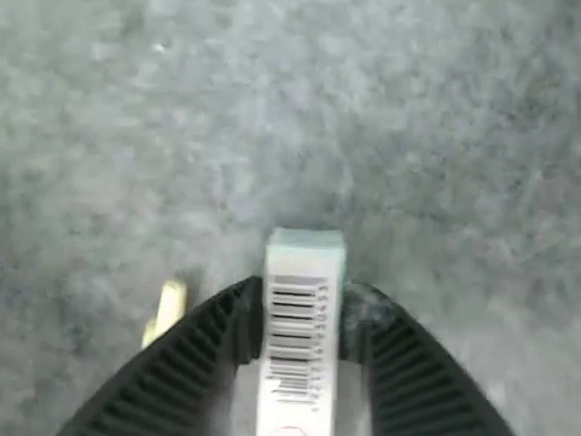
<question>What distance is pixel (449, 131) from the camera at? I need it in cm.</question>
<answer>12.2</answer>
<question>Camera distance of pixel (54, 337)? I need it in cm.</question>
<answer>13.9</answer>
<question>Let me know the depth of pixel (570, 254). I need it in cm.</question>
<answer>12.5</answer>
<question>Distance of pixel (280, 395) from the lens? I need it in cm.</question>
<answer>11.9</answer>
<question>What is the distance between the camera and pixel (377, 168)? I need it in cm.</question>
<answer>12.5</answer>
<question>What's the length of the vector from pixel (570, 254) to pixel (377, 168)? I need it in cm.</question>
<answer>5.0</answer>
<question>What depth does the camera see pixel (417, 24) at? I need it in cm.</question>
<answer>11.8</answer>
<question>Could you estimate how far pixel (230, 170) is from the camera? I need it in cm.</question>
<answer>12.8</answer>
